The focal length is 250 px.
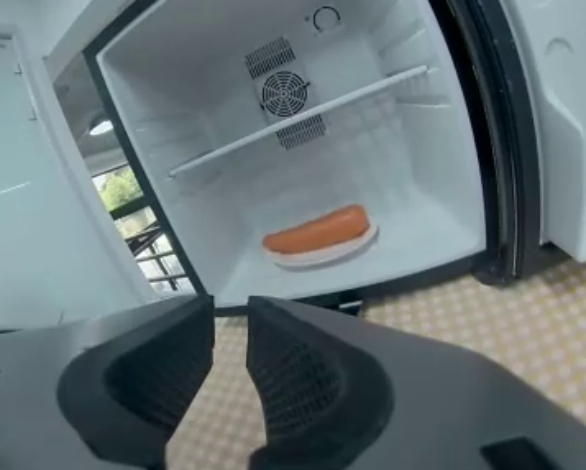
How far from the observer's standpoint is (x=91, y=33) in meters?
0.90

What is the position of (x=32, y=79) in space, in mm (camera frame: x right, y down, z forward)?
(-1557, -878, 768)

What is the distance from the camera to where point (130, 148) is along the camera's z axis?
270 millimetres

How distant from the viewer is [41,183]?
909 millimetres

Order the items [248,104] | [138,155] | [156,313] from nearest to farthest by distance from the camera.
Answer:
[156,313] < [138,155] < [248,104]

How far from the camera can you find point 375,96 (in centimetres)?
39.6

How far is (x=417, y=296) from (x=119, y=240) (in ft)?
5.26

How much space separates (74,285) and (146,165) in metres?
1.32

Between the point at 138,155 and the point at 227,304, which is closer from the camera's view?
the point at 138,155

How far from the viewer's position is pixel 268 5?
28.1 centimetres

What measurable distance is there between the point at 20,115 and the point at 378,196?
5.878 feet

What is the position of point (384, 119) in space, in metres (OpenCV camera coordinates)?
(0.172, -0.196, 0.414)

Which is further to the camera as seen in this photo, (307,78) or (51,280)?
(51,280)

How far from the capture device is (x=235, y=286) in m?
0.41

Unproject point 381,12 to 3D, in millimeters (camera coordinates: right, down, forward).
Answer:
(134, -273, 244)

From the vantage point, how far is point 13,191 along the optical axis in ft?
2.47

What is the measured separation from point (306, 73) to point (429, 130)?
22.8 centimetres

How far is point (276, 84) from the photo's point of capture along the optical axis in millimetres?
389

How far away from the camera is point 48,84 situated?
0.88 meters

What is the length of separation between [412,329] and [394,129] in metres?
0.32

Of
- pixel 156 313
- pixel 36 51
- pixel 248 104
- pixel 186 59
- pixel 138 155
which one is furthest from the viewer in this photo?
pixel 36 51

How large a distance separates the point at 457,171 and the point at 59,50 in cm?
208.0

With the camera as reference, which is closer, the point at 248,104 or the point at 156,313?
the point at 156,313
